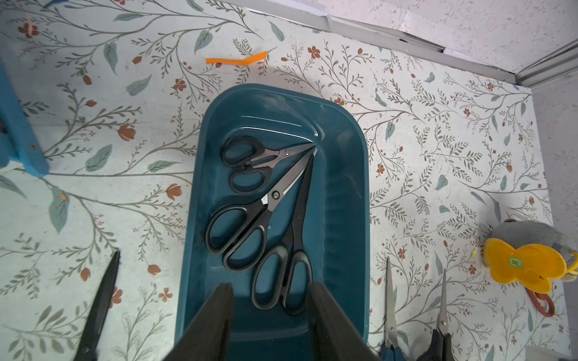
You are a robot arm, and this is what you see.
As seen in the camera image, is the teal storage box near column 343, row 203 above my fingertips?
Yes.

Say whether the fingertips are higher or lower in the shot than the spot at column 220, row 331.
The fingertips are higher in the shot.

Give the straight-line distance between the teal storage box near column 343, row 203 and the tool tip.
It measures 160 mm.

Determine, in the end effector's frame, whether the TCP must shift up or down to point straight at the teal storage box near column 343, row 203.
You'd move down.

